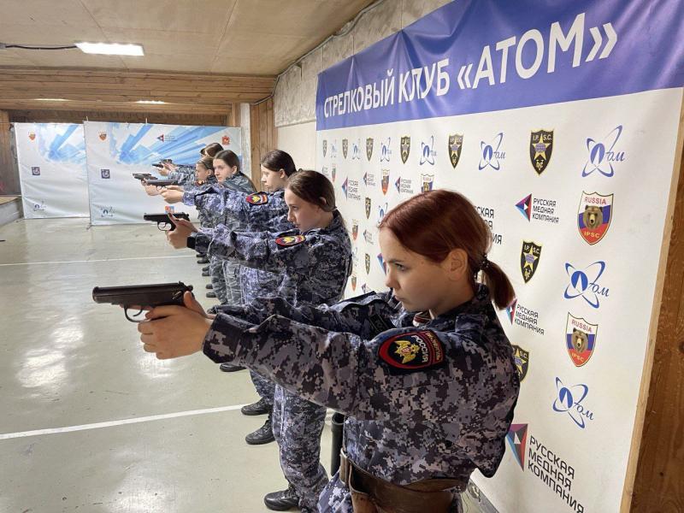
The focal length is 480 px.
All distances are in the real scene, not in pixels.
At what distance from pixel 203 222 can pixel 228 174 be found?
608mm

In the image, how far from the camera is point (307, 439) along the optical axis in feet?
6.18

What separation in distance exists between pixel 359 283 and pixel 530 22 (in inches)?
99.0

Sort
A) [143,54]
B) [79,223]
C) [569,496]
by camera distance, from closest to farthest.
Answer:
[569,496] < [143,54] < [79,223]

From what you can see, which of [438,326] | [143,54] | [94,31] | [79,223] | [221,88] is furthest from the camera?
[79,223]

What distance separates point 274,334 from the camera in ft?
2.77

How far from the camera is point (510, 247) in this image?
1961 millimetres

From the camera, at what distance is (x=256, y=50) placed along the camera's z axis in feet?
17.9

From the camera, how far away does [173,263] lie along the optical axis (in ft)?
21.9

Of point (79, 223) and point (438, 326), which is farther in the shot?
point (79, 223)

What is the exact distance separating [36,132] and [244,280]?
9.75 metres

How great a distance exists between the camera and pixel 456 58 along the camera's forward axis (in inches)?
90.0

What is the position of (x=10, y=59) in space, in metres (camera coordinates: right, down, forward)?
(-4.13, -2.46, 5.94)

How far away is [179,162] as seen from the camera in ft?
32.1

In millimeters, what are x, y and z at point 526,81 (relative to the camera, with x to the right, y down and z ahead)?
(709, -673, 1830)

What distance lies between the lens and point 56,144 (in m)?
10.3

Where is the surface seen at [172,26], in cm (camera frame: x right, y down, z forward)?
(-157, -213, 440)

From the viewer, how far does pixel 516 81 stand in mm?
1887

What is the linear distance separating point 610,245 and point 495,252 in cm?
61

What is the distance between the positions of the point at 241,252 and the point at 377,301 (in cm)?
97

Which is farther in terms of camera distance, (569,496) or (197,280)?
(197,280)

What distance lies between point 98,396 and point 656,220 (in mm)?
3234

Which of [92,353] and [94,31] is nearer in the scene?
[92,353]
